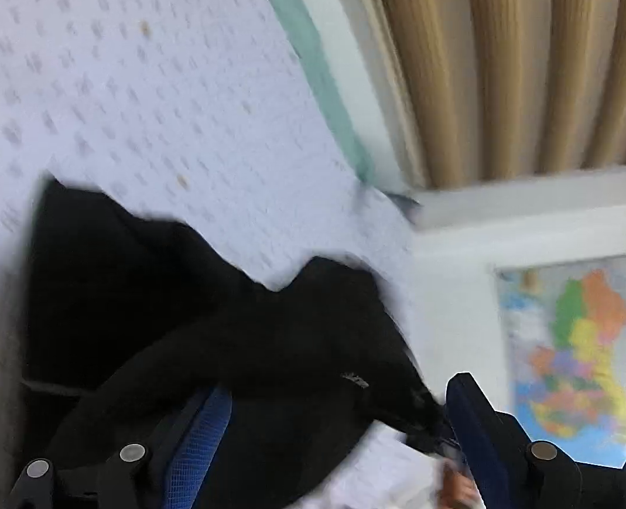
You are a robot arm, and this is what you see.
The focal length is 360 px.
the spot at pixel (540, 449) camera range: 6.6 cm
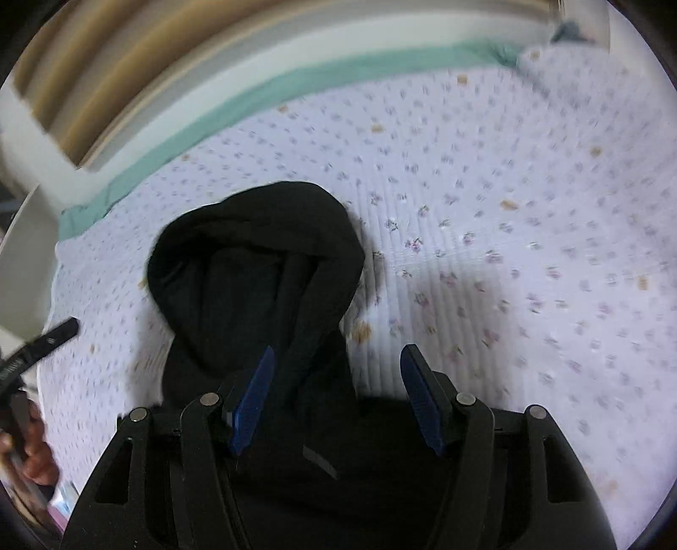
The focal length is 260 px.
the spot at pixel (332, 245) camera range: 20.4 cm
